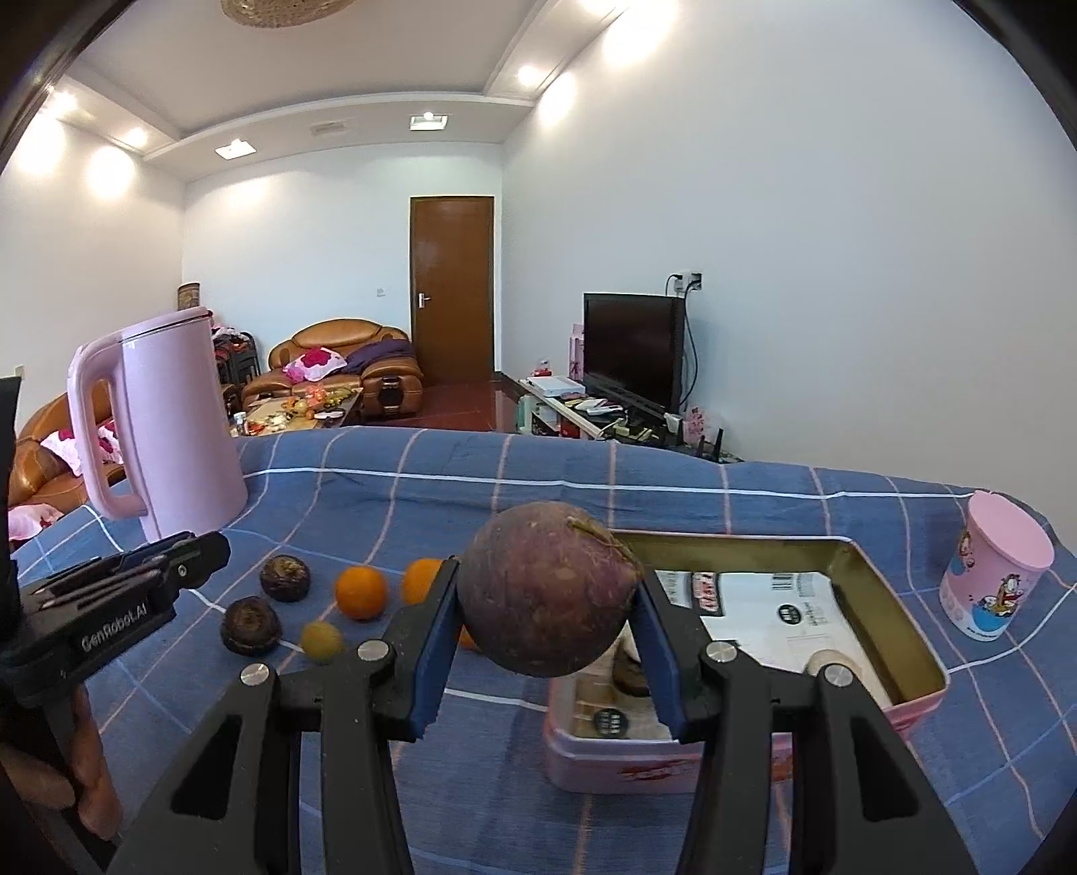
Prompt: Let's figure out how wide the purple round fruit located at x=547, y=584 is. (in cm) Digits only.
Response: 4.3

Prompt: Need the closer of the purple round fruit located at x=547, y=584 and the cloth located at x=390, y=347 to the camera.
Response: purple round fruit

